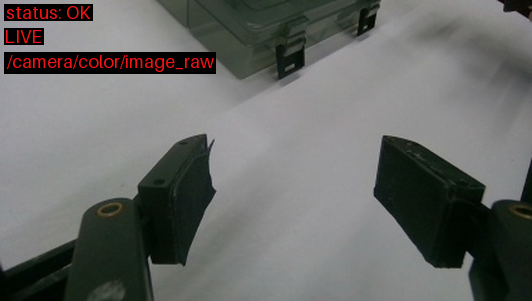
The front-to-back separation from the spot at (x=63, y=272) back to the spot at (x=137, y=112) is 107 millimetres.
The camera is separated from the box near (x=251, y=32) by 164 millimetres.
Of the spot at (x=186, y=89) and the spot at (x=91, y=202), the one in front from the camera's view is the spot at (x=91, y=202).
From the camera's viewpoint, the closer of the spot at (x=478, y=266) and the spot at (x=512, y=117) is the spot at (x=478, y=266).
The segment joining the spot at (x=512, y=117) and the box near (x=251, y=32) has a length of 278 millimetres.
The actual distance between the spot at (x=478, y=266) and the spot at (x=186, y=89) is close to 173 millimetres.
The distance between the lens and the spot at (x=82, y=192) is 133 millimetres.
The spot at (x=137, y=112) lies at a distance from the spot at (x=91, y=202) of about 59 millimetres.
